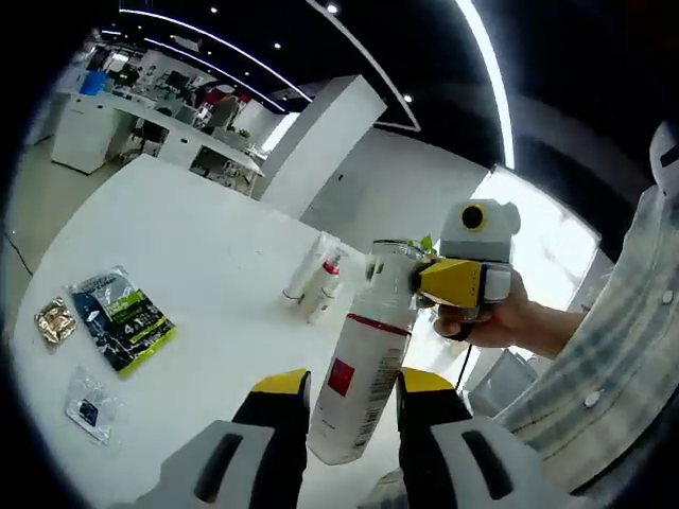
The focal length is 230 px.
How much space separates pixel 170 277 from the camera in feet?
0.936

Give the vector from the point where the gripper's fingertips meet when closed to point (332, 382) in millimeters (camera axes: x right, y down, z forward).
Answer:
(-5, 4, -26)

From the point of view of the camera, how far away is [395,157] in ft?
10.067

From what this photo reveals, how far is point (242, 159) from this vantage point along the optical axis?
2.138 meters

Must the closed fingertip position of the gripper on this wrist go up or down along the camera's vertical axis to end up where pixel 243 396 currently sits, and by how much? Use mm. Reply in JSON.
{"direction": "down", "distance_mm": 111}

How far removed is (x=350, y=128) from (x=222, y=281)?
289.4 centimetres

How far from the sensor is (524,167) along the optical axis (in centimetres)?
194.0

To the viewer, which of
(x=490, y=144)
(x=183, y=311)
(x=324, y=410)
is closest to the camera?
(x=324, y=410)

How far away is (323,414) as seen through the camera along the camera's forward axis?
94mm

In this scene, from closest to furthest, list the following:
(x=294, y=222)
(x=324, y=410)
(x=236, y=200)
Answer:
(x=324, y=410), (x=236, y=200), (x=294, y=222)

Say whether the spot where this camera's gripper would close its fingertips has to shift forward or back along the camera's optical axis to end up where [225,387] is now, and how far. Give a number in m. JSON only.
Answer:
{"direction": "forward", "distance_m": 0.094}

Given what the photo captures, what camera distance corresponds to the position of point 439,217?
2580 millimetres

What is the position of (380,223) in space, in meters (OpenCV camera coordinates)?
(0.424, -0.613, 2.994)

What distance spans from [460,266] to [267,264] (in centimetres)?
53.9

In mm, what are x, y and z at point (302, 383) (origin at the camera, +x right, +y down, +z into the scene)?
(-21, 52, 90)

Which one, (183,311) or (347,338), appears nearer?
(347,338)

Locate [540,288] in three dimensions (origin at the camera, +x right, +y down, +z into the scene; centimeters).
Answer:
(208.2, 22.6, 176.8)

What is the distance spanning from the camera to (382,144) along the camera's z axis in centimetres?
323.6

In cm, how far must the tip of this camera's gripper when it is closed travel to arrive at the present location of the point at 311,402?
22.9

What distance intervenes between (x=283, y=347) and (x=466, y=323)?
292mm

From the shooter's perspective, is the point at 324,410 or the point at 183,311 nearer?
the point at 324,410

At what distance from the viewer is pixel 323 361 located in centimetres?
39.6

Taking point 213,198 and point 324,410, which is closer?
point 324,410

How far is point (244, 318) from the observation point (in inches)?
13.75

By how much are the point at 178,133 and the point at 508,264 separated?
2.392 metres

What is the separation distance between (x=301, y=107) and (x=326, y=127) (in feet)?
9.695

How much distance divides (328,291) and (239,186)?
3228 millimetres
